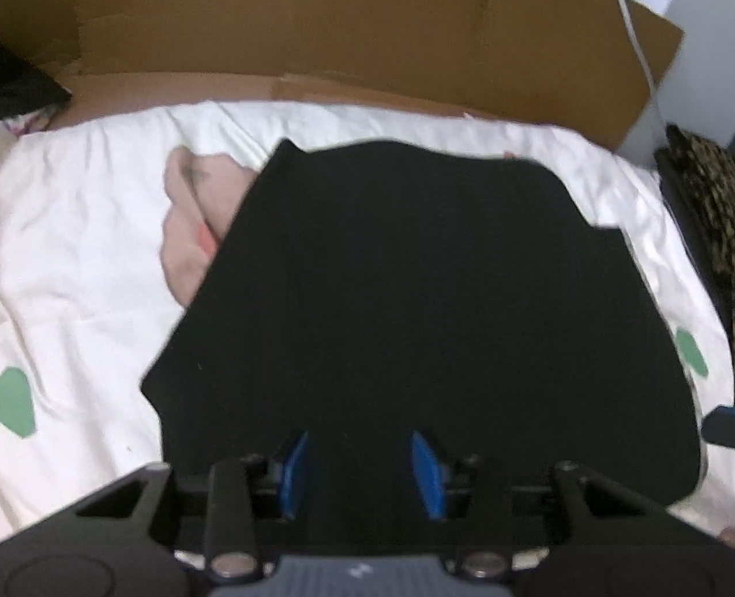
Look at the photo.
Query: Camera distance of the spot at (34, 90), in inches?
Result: Around 13 inches.
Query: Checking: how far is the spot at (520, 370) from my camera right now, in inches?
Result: About 9 inches from the camera.
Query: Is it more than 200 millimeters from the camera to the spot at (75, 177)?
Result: Yes
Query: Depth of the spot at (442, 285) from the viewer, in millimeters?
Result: Roughly 241 millimeters from the viewpoint.
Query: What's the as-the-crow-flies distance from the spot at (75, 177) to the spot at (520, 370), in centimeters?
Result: About 36 centimeters, straight-line.
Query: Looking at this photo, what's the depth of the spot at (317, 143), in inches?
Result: It's about 14 inches away.
